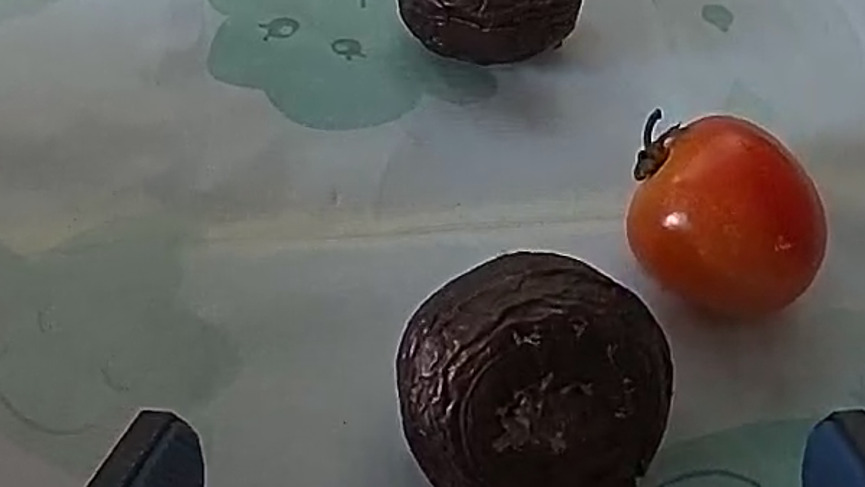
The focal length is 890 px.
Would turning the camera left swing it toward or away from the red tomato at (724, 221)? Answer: away from
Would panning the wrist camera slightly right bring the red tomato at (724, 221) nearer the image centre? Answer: yes
